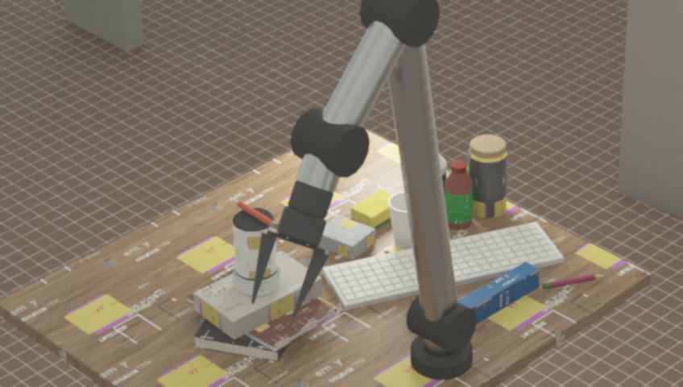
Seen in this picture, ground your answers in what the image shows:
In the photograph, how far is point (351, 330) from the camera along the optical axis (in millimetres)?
3578

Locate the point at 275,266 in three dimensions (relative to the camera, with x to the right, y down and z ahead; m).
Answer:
(-0.118, 0.129, 3.539)

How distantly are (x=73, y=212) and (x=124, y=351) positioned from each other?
1.65 meters

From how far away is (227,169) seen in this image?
5.30 meters

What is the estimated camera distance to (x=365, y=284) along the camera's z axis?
367.3 cm

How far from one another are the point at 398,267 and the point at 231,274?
1.055 feet

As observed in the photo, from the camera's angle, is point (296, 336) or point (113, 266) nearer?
point (296, 336)

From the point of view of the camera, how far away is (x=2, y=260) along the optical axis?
4.97 meters

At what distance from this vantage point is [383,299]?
3644mm

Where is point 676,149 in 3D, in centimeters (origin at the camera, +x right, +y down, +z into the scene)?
(83.1, -10.9, 496.0)

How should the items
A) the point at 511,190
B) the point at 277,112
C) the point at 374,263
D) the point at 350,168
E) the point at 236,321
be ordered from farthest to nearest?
the point at 277,112 > the point at 511,190 > the point at 374,263 > the point at 236,321 > the point at 350,168

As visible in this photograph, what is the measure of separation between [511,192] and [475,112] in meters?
0.42

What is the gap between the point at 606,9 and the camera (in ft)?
19.75

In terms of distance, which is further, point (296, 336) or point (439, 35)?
point (439, 35)

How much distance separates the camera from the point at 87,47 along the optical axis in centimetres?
590.7

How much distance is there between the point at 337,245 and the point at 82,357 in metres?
0.55

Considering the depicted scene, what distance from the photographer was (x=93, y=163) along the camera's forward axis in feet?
17.56
